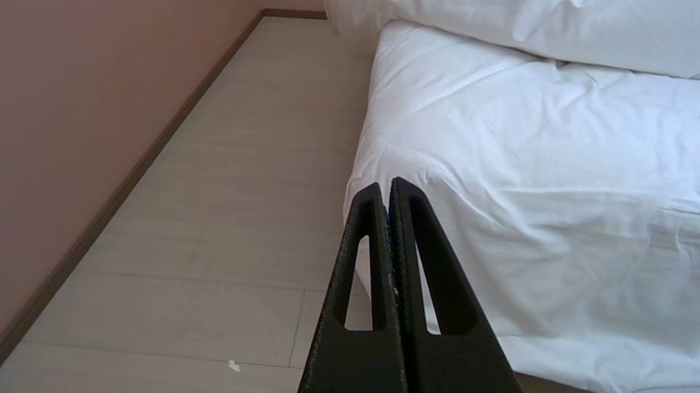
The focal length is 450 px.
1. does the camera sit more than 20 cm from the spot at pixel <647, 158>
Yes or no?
Yes.
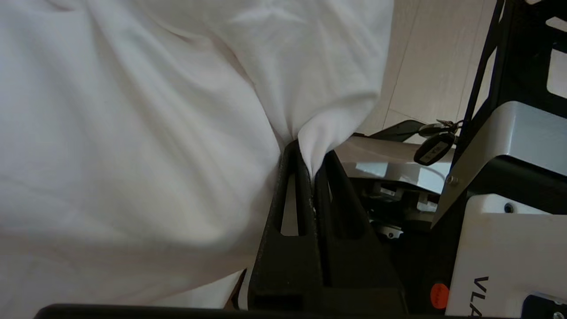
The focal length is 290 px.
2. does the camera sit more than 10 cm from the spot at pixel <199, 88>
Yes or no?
Yes.
